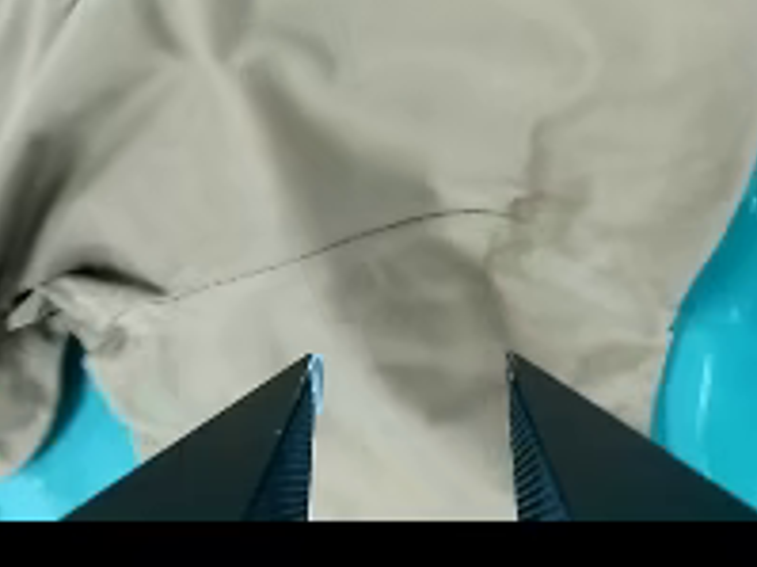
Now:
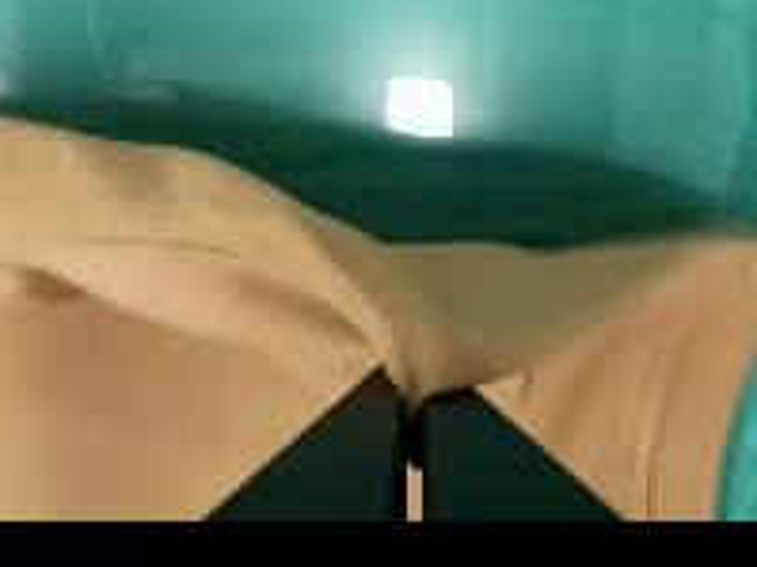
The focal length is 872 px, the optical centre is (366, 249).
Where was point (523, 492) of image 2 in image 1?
on the gripper
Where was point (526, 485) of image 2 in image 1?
on the gripper
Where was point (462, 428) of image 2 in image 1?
on the gripper
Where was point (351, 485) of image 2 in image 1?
on the gripper
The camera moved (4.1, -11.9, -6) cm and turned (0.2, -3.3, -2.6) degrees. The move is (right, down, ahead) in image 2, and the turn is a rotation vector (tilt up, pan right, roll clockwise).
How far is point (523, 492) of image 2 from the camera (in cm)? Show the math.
In image 1: it moves with the camera, so can't triangulate
Depth by eye ≈ 11.0 cm
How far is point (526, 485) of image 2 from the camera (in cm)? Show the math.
In image 1: it moves with the camera, so can't triangulate
Depth by eye ≈ 11.2 cm
